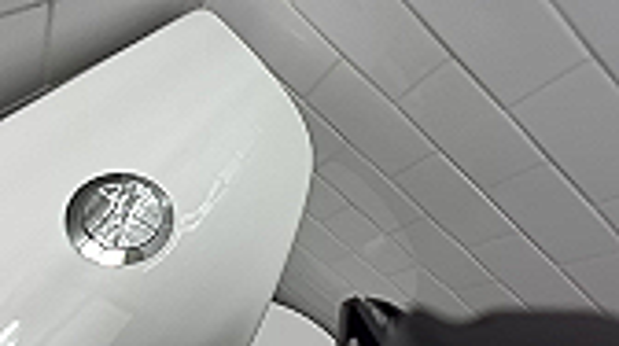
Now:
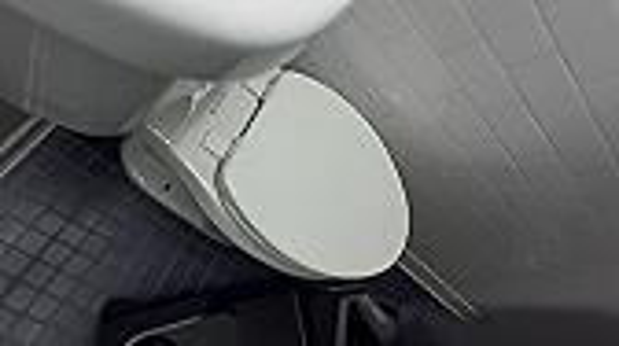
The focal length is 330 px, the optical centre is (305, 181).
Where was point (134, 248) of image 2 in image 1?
out of view
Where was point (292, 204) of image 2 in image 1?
out of view
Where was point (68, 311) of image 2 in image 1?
out of view
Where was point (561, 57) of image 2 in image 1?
[502, 287]
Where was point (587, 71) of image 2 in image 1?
[533, 301]
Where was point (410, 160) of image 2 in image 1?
out of view
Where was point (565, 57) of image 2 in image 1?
[505, 287]
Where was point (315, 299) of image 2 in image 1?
out of view
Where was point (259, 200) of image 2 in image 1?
out of view
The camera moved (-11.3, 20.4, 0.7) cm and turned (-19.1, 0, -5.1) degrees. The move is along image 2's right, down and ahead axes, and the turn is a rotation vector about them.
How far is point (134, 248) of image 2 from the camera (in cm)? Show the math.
Match in image 1: out of view, so can't triangulate
Estimated depth ≈ 84.1 cm
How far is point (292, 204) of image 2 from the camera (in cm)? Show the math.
Match in image 1: out of view, so can't triangulate
Estimated depth ≈ 59.3 cm
